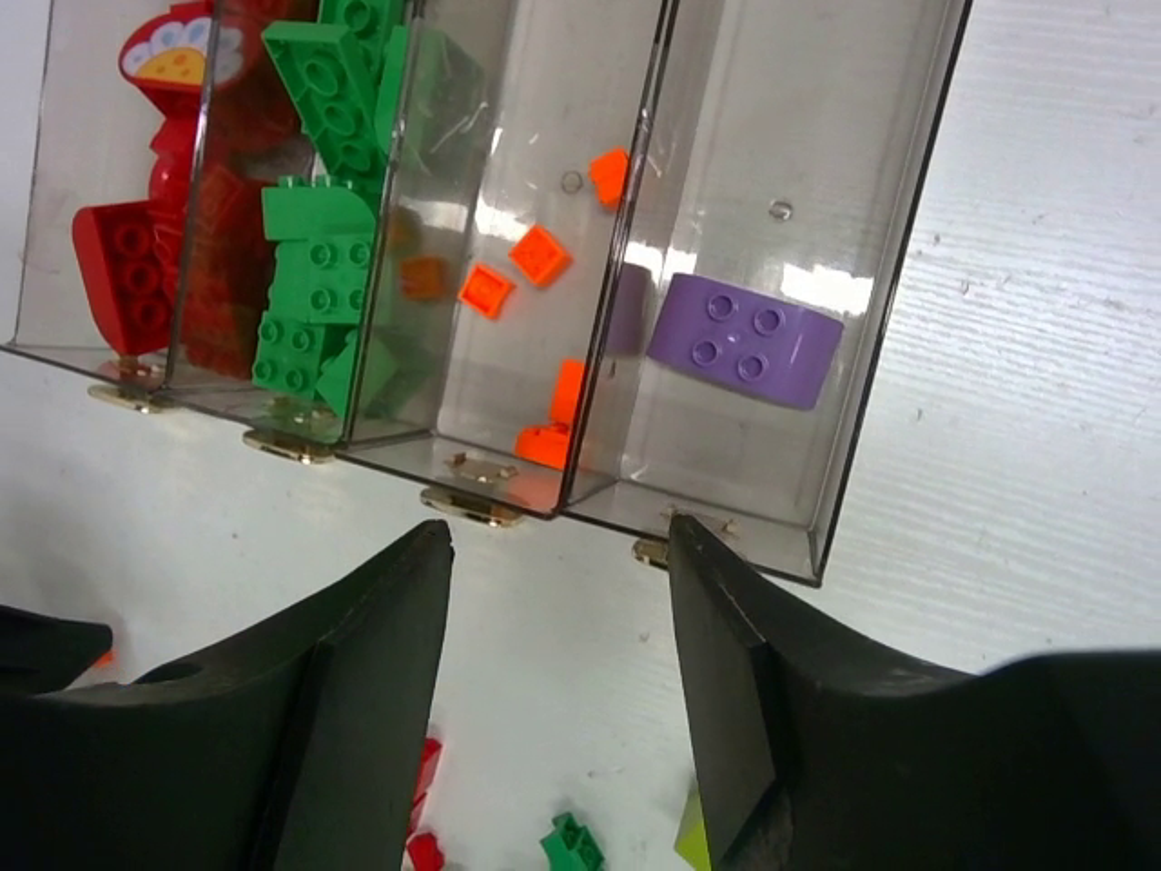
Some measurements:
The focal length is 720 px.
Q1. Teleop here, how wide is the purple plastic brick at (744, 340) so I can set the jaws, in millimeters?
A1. 32mm

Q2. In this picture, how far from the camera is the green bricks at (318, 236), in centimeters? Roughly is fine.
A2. 26cm

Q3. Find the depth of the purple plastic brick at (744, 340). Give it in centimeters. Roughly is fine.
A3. 24cm

